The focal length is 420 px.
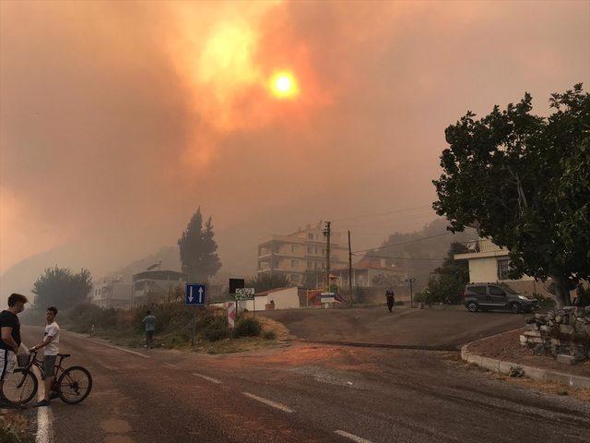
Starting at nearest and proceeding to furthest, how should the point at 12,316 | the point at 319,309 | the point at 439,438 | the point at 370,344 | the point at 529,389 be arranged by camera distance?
the point at 439,438 < the point at 12,316 < the point at 529,389 < the point at 370,344 < the point at 319,309

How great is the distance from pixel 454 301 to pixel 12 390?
1365 inches

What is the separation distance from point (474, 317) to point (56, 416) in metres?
23.2

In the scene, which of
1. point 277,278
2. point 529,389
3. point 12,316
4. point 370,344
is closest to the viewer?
point 12,316

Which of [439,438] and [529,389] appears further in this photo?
[529,389]

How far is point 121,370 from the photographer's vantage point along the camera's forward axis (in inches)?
519

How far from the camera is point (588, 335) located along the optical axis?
1177 cm

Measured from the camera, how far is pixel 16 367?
8.28 metres

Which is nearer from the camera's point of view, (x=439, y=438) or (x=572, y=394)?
(x=439, y=438)

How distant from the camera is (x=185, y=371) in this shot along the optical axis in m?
12.6

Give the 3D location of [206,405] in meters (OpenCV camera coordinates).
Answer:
(-1.63, 3.36, 7.69)

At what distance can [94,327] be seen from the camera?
1882 inches

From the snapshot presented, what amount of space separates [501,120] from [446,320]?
12.5 metres

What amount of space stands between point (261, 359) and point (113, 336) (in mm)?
23174

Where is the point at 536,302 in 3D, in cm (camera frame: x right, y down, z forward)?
(1584, 528, 2753)

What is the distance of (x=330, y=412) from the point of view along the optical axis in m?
7.21

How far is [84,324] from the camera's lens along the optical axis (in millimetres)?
52969

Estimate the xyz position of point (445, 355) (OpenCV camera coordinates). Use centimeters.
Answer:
(526, 468, 1466)

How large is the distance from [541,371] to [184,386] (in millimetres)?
8830

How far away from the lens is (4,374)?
297 inches

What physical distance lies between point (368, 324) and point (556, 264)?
498 inches

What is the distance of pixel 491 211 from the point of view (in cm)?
1568

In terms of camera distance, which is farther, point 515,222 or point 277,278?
point 277,278
